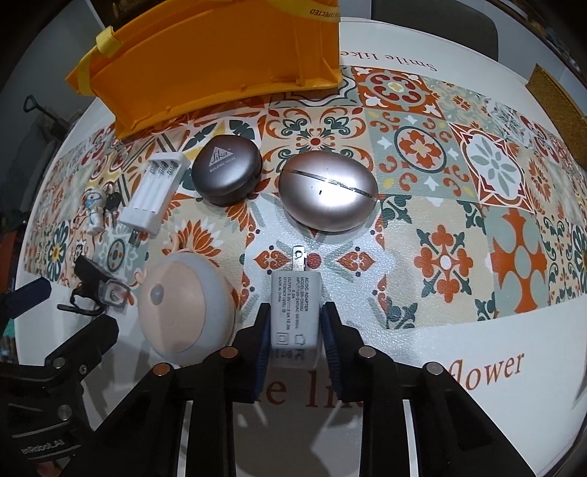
Q1. which is nearer, the white adapter at 293,323 or the dark round case at 226,173
A1. the white adapter

Q2. The white tablecloth at 458,330 — depth? Roughly is fine. Write numbers in words.
A2. one hundred seventeen millimetres

Q3. What's the distance from my viewpoint to pixel 310,327? Roughly is fine. Write numbers in words.
A3. ninety-nine millimetres

